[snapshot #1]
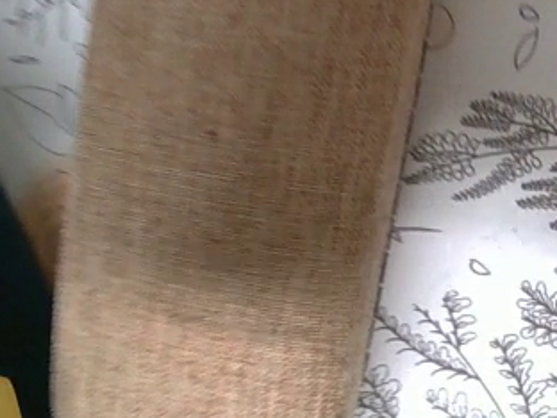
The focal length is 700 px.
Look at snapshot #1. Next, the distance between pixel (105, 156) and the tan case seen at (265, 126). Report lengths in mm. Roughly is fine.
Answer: Roughly 31 mm in a straight line.
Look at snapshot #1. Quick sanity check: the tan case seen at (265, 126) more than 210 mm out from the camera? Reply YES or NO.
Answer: NO
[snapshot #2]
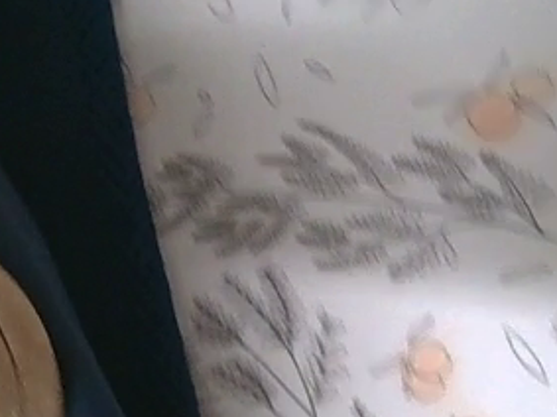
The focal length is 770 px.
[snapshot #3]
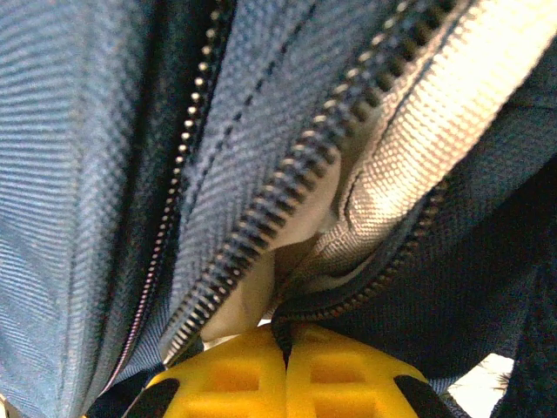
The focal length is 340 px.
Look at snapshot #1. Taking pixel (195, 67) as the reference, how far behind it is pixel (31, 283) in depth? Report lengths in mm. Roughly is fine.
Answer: It's 58 mm deeper.
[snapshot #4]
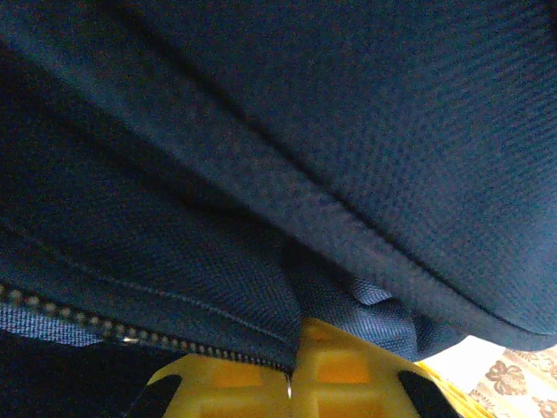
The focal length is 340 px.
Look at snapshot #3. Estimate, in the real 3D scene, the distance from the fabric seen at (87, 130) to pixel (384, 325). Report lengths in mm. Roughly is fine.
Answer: ~77 mm
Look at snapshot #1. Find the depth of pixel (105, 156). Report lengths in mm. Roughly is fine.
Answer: 125 mm.
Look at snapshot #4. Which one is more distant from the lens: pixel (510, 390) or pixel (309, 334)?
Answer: Pixel (510, 390) lies farther out.
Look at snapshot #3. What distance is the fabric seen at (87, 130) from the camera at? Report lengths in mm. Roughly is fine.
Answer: It's roughly 51 mm from the lens.
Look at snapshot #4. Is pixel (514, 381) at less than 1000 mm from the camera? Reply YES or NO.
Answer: YES
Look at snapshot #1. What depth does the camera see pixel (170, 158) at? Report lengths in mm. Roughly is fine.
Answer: Close to 119 mm.
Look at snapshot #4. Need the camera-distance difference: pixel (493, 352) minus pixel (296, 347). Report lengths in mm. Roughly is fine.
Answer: It's 521 mm farther away.
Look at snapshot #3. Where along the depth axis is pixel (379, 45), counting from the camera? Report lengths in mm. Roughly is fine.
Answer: Its depth is about 44 mm.
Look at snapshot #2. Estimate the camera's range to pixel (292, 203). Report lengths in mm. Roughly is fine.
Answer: Close to 194 mm.
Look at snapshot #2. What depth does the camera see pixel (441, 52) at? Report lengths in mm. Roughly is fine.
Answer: Pixel (441, 52) sits about 191 mm away.
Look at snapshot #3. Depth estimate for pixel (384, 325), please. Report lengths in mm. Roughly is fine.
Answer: The depth is 85 mm.
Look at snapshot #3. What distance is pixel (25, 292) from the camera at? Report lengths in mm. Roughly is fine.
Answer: Roughly 74 mm from the viewpoint.
